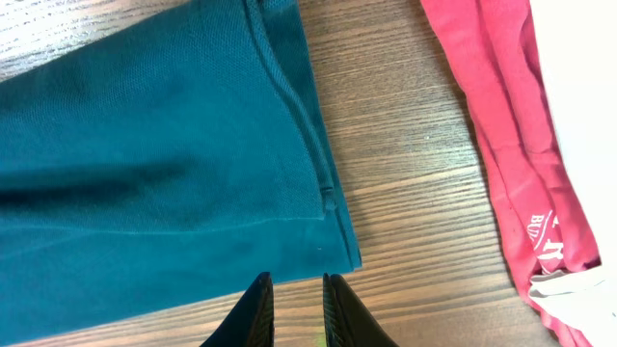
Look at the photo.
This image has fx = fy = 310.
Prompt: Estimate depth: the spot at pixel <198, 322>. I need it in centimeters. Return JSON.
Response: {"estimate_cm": 26.1}

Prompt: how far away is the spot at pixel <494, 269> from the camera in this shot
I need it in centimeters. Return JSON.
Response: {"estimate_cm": 24.1}

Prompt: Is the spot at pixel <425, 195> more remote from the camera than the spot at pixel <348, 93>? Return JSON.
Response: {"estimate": true}

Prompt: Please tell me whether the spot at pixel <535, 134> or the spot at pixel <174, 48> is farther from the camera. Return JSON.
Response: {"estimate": "spot at pixel <535, 134>"}

